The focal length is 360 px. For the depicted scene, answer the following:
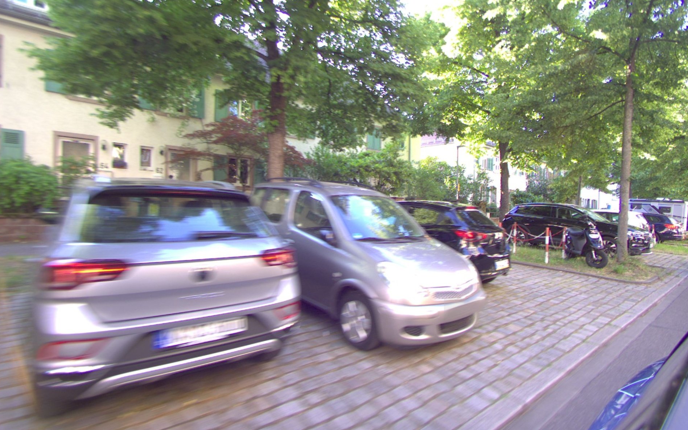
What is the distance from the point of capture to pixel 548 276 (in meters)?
7.61

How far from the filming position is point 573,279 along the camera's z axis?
7.54 m

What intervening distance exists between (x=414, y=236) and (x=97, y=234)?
3194 mm

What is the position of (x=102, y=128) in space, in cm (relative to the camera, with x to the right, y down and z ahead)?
(-880, -302, 1298)

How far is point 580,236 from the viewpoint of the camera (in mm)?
9488

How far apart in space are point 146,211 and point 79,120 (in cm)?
1315

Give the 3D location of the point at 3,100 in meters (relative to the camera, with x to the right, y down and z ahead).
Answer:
(-10.79, -3.49, 11.28)

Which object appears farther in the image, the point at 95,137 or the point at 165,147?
the point at 165,147

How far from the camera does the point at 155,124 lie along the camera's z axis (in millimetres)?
14130

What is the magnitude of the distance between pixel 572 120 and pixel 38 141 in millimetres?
16908

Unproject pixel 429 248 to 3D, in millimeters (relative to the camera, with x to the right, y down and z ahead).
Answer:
(918, 348, 3890)

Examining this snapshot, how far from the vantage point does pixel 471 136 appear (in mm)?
22380

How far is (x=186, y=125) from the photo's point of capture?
14923mm

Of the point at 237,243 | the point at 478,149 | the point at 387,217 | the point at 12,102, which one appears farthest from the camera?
the point at 478,149

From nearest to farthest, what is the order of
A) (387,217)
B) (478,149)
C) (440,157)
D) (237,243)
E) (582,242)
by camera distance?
(237,243), (387,217), (582,242), (478,149), (440,157)

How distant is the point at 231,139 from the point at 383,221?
1077 centimetres

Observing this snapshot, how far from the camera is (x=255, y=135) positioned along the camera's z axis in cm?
1278

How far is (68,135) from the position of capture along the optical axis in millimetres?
12477

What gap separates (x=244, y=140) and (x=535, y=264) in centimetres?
1041

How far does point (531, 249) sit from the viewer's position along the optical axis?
10844mm

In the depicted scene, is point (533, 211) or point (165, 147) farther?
point (165, 147)

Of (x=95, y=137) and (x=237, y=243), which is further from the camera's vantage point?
(x=95, y=137)

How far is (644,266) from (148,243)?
10.8 metres
